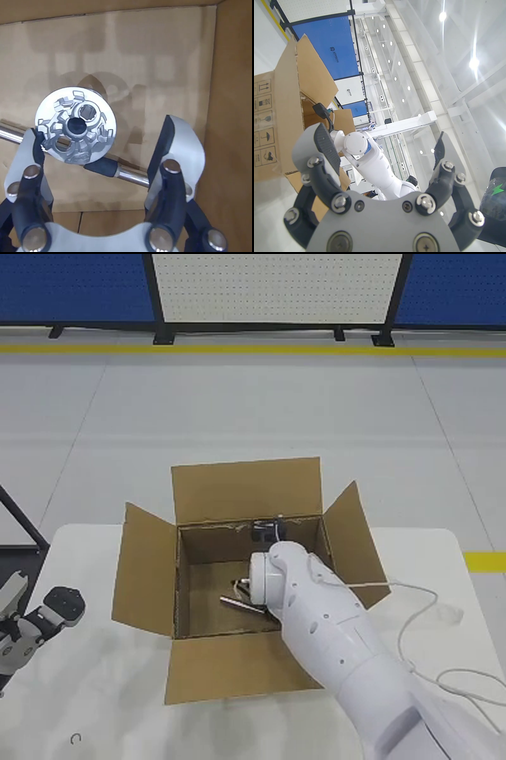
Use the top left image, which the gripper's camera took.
Measured side to side, is the metal disc @ x=75, y=128 larger than 1 inch? -> Yes.
Distance of the metal disc @ x=75, y=128 relative to the rod @ x=129, y=175? Round it. -> 4 inches.
Which of the metal disc @ x=75, y=128 or the rod @ x=129, y=175 is the shorter distance from the camera? -> The metal disc.
